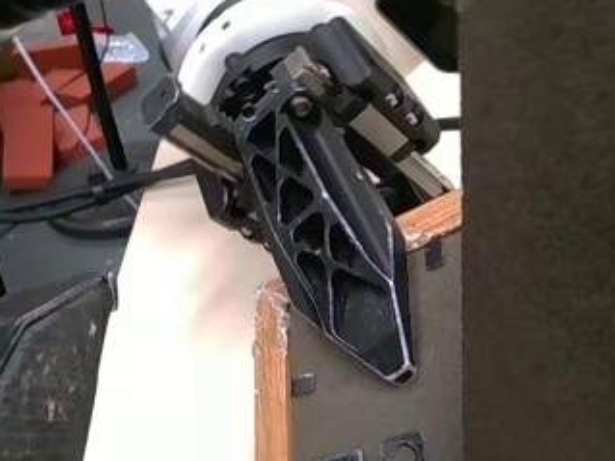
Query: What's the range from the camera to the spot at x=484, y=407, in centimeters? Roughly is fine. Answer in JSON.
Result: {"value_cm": 11}
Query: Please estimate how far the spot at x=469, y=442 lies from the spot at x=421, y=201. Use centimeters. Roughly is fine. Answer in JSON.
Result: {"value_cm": 11}
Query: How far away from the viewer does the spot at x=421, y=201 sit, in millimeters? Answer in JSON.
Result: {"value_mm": 220}
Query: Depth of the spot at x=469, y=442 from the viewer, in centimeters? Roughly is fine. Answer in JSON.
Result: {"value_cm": 12}
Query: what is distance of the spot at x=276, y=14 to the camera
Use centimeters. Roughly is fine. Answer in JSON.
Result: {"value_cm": 21}
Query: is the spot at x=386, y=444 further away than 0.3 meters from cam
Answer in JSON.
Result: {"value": false}
